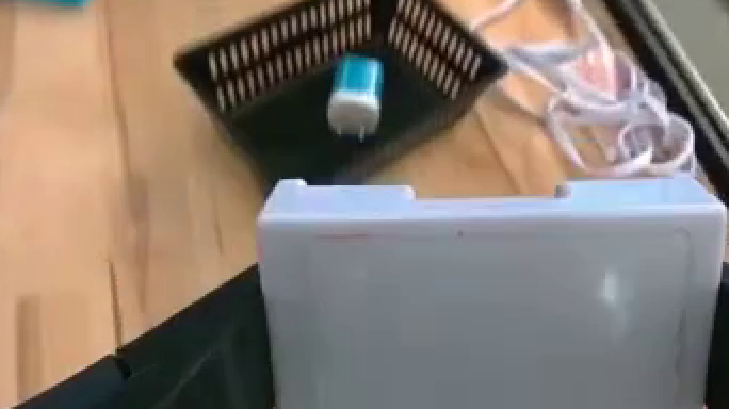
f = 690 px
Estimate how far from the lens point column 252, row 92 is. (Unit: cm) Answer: 42.2 cm.
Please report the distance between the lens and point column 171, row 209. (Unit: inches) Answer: 15.4 in.
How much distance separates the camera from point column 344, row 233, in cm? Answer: 10.0 cm.
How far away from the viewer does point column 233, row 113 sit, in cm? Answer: 42.2 cm.
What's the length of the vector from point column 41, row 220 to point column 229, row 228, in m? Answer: 0.097 m.
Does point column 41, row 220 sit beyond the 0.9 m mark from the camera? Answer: No.
